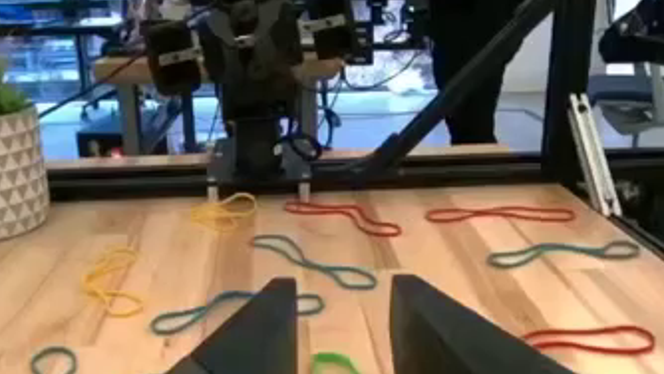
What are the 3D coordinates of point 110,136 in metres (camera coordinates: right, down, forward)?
(-0.974, -0.222, 2.766)

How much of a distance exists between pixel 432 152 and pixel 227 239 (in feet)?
1.13

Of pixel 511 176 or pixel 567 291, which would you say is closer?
pixel 567 291

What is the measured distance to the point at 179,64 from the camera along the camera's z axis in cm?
58.7

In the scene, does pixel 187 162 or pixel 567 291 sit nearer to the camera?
pixel 567 291

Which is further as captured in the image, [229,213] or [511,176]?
[511,176]

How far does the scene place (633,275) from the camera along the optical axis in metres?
0.56

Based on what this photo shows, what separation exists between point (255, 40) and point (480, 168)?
1.216 ft

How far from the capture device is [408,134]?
78.8 cm

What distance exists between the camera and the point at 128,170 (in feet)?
2.69

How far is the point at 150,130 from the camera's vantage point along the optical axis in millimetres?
2314

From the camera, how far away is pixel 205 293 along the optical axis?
529mm

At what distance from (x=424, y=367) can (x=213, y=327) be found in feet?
1.36

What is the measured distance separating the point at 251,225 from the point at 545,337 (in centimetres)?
32.3

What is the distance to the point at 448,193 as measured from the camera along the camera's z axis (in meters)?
0.77

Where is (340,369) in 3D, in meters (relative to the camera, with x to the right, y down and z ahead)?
(0.005, 0.121, 0.429)

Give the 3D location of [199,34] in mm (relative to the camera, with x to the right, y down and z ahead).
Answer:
(-119, -136, 572)

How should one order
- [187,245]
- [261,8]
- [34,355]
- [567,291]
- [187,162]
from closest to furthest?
[34,355]
[567,291]
[261,8]
[187,245]
[187,162]

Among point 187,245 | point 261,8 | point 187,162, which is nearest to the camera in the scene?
point 261,8

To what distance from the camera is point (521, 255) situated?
1.980 feet

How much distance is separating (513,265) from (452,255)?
5.5 centimetres

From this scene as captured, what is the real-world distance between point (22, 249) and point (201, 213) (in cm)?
18.8

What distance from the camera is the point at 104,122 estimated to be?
117.20 inches
